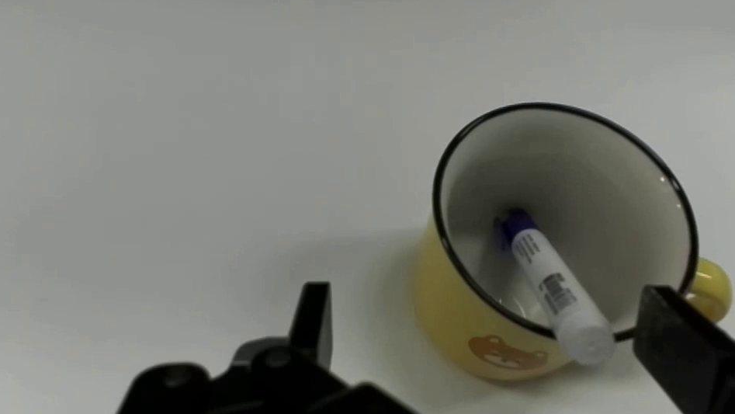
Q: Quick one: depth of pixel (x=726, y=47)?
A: 377 millimeters
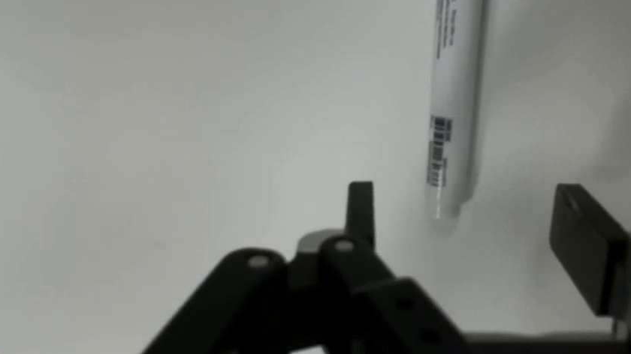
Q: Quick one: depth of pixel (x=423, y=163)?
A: 210 millimeters
